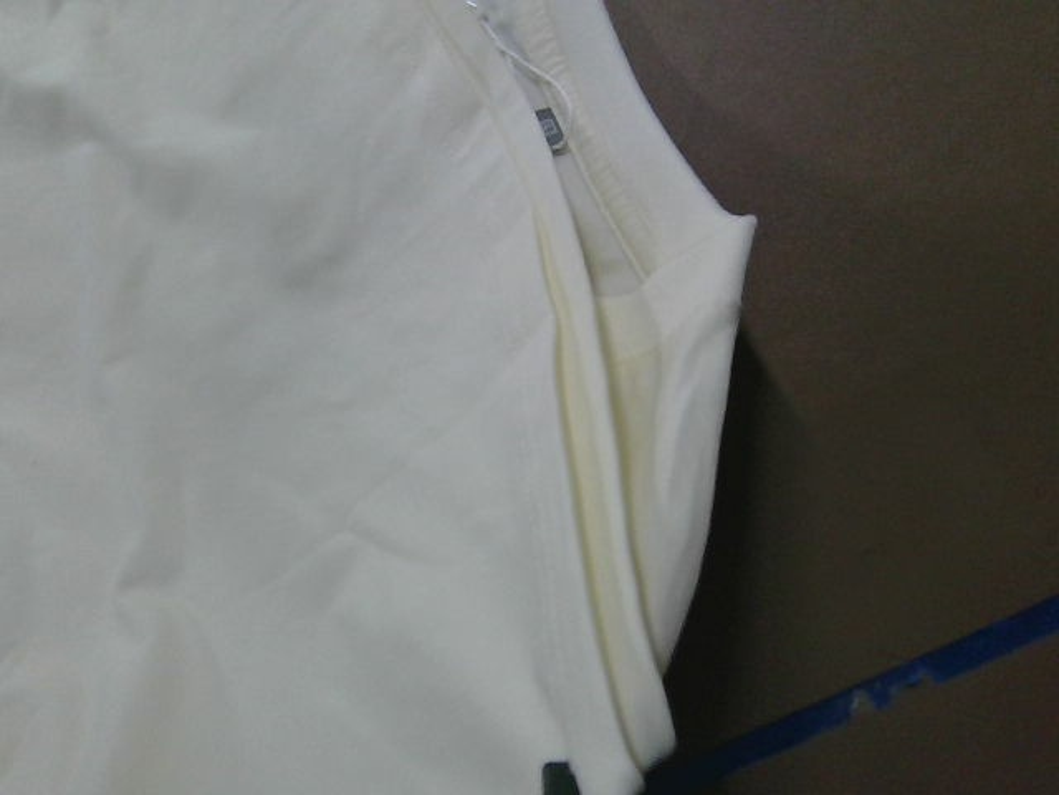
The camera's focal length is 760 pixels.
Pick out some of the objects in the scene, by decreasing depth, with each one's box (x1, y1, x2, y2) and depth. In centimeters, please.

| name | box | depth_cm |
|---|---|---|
| white cotton shirt | [0, 0, 753, 795] | 26.0 |
| blue tape strip | [647, 596, 1059, 795] | 21.2 |

